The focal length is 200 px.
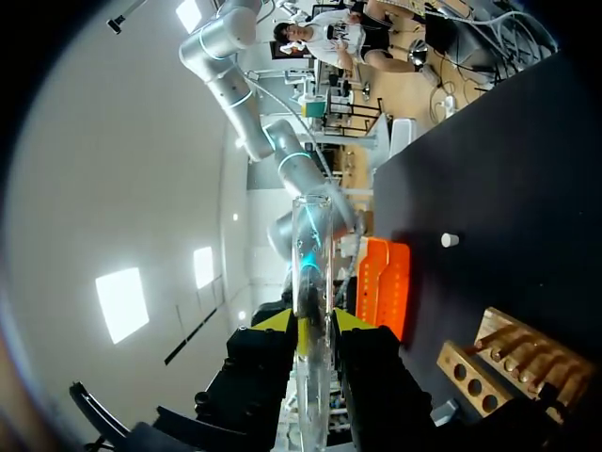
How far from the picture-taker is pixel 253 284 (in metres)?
5.334

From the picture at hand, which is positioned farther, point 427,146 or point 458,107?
point 458,107

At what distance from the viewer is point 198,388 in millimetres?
1989

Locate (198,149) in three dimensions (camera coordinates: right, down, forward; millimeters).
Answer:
(-1817, -1389, 2620)

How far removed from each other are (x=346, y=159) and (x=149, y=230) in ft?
12.863

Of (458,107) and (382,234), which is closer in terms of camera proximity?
(382,234)

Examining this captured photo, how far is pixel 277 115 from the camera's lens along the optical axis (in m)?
5.038

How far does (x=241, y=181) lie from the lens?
4.733 m

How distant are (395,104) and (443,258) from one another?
2200 millimetres

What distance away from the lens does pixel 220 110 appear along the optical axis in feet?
10.398

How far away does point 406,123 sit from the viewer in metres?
1.243

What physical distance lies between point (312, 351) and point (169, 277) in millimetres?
2603

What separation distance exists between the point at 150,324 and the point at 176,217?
1.393 m

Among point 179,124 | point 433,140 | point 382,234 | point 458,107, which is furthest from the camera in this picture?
point 179,124

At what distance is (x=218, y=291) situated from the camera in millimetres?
3500

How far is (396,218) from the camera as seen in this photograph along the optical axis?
1.651 ft

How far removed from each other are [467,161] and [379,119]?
2275 mm

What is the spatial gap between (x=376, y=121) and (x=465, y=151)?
7.706 feet

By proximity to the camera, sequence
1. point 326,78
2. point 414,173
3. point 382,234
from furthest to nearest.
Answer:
point 326,78 > point 382,234 > point 414,173

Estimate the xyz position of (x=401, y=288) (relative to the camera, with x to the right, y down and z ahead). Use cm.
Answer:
(20.8, 12.2, 41.9)

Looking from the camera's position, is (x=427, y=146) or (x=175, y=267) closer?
(x=427, y=146)

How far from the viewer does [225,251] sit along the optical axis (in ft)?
12.296

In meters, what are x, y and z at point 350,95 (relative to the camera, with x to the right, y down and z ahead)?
(0.783, -2.807, 3.234)
